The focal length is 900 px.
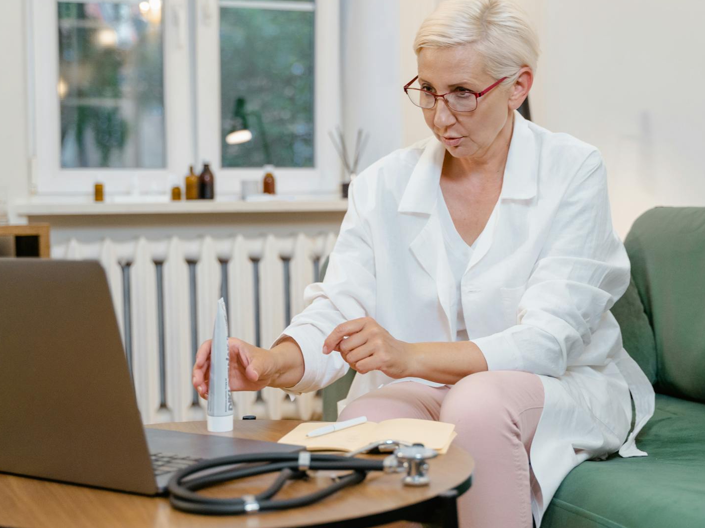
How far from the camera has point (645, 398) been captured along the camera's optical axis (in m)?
1.66

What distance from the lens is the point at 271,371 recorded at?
133 centimetres

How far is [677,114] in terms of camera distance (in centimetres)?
234

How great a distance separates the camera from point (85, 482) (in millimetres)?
893

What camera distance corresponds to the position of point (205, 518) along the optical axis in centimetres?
78

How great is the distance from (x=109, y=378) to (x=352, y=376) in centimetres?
116

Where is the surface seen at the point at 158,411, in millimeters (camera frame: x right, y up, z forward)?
(-664, -505, 3106)

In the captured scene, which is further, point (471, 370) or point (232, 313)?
point (232, 313)

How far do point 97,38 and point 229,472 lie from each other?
2.64 meters

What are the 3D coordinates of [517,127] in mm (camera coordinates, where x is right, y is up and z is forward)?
(313, 259, 1701)

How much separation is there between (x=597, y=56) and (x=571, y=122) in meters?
0.21

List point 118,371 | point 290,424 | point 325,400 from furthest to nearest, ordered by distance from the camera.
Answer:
point 325,400 > point 290,424 > point 118,371

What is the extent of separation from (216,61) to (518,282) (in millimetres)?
2070

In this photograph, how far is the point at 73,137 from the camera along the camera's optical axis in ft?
10.5

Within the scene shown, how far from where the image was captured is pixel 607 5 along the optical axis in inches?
103

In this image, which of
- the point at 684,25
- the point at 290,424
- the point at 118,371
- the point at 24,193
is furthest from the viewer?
the point at 24,193

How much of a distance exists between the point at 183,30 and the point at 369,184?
181cm

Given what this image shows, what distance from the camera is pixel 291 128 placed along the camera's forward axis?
346 cm

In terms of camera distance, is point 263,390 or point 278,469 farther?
point 263,390

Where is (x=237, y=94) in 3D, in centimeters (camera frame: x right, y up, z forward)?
(-43, 64, 338)

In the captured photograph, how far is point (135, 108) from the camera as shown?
10.7ft

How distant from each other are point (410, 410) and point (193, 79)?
7.33ft

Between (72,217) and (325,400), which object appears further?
(72,217)
